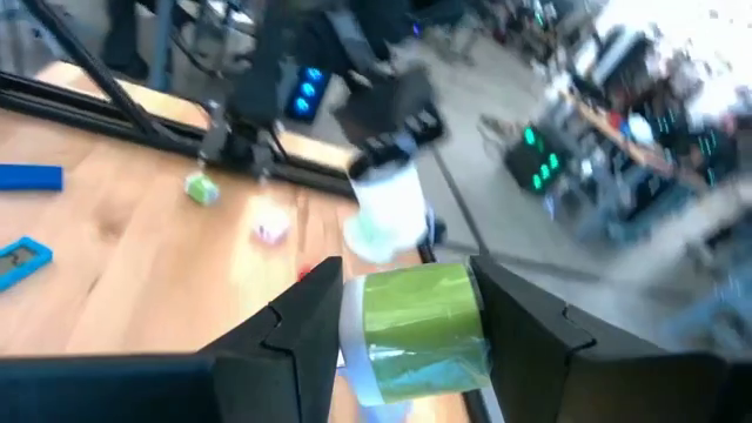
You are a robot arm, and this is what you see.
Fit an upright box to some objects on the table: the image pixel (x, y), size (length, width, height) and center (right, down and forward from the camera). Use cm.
1. pink and white object: [272, 226]; [7.4, 5.0, 2.1]; [-16.4, 1.6, 61.7] cm

